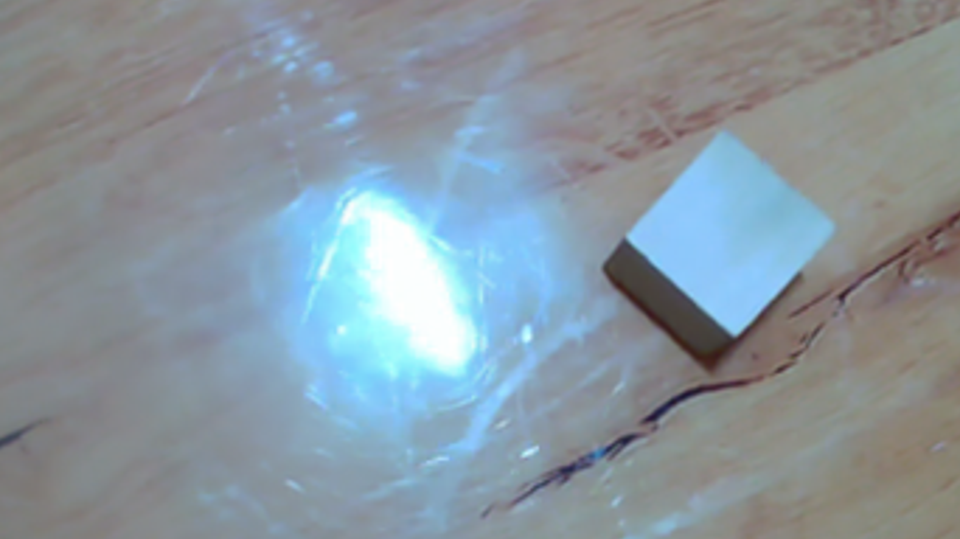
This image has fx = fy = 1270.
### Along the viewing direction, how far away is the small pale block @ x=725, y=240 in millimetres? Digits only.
249

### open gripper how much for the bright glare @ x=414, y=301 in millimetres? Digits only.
19

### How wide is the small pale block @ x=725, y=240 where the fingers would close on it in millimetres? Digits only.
39

